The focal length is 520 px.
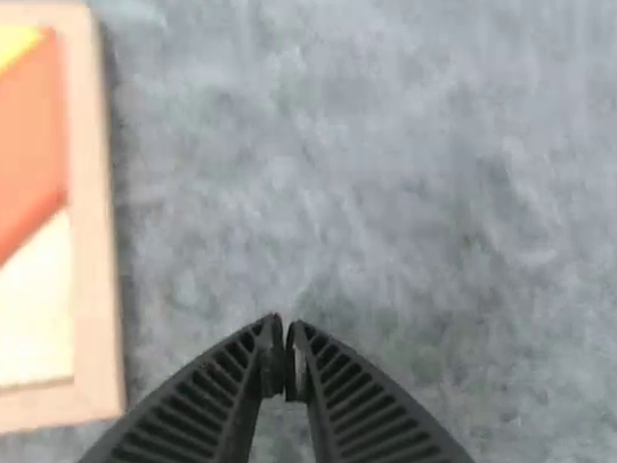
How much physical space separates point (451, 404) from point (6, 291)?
130 millimetres

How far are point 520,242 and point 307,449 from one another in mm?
98

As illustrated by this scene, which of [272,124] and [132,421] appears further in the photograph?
[272,124]

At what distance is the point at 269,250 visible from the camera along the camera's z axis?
15.9 cm

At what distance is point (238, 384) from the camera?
0.338 feet

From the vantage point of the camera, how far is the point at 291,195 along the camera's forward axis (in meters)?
0.17

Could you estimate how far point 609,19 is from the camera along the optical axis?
212mm

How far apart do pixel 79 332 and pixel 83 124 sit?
0.06 metres

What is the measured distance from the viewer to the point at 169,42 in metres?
0.17

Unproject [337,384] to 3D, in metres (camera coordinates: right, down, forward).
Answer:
(0.006, 0.031, 0.105)

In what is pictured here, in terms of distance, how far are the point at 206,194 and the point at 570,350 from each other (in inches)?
5.03

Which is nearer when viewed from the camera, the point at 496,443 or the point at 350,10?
the point at 496,443

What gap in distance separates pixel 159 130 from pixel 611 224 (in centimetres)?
15.9

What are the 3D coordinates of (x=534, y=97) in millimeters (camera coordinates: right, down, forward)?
(84, -50, 194)

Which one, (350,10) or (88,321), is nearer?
(88,321)

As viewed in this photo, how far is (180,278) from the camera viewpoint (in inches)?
5.97

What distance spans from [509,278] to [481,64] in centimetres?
8.0

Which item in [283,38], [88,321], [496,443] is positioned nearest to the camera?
[88,321]

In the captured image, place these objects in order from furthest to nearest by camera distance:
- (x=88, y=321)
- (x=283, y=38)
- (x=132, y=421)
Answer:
1. (x=283, y=38)
2. (x=88, y=321)
3. (x=132, y=421)

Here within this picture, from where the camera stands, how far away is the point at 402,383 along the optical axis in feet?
0.51

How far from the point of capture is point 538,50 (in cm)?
20.0

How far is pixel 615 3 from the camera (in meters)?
0.21

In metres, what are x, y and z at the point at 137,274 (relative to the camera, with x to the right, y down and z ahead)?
(-0.049, 0.012, 0.150)
